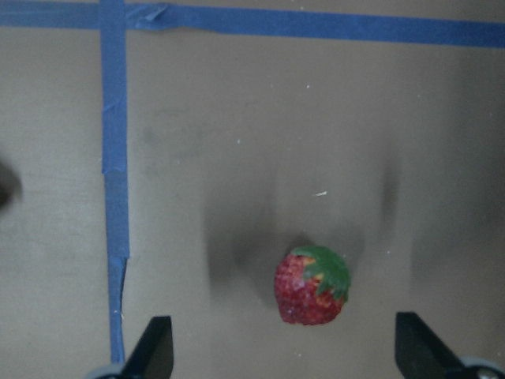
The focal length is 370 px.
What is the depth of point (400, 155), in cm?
16.2
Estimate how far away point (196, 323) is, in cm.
17.4
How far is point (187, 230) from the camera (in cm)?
16.5
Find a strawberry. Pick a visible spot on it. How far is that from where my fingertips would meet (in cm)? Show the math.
Where the fingertips would meet: pixel (281, 322), depth ≈ 16.0 cm
Strawberry: pixel (312, 278), depth ≈ 14.6 cm
Forward = object depth - fingertip depth = 14.6 - 16.0 = -1.4 cm
Right of the fingertips ≈ 1.1 cm
Down from the fingertips ≈ -2.3 cm
Distance = √(forward² + right² + down²) = √((-1.4)² + 1.1² + (-2.3)²) = 2.9 cm
